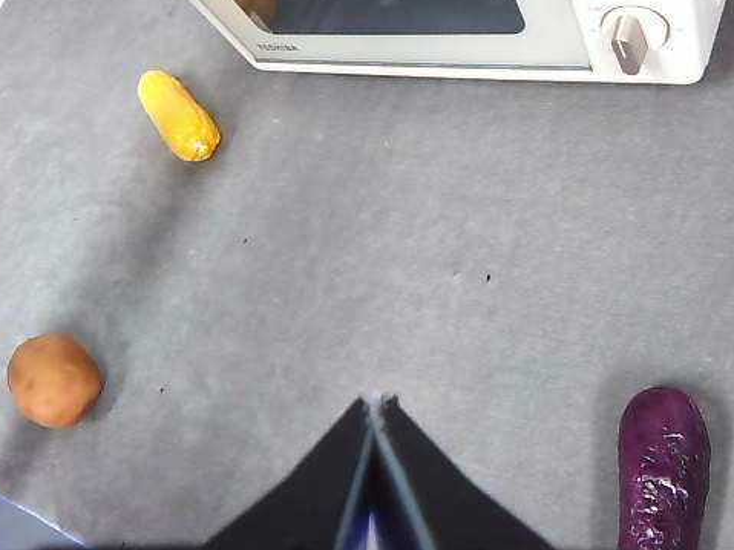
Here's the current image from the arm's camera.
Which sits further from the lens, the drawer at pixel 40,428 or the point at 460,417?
no drawer in view

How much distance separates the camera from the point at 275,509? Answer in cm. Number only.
8.8

